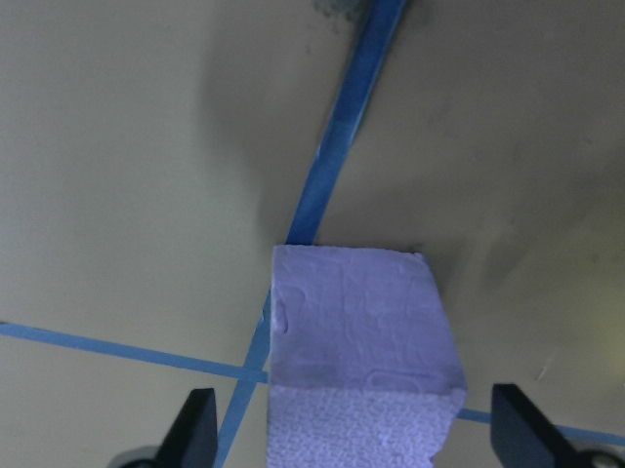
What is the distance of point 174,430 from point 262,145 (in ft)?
0.291

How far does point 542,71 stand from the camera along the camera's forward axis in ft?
0.441

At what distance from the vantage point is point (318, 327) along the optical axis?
0.142 metres

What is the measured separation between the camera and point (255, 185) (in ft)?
0.522

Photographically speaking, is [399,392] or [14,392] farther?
[14,392]

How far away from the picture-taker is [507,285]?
18.9 centimetres

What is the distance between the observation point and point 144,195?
16.1cm

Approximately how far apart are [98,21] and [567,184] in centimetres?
15.9

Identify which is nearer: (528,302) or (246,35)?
(246,35)

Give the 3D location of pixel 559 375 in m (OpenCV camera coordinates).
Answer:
(0.122, 0.073, 0.227)

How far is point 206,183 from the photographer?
0.520 ft

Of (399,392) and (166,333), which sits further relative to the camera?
(166,333)

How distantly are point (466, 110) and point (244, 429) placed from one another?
8.29 inches

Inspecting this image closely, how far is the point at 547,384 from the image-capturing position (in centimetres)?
23.2

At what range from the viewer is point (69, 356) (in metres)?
0.218

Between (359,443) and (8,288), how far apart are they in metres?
0.157

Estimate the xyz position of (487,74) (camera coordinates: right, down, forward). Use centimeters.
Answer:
(5.1, -4.7, 13.5)
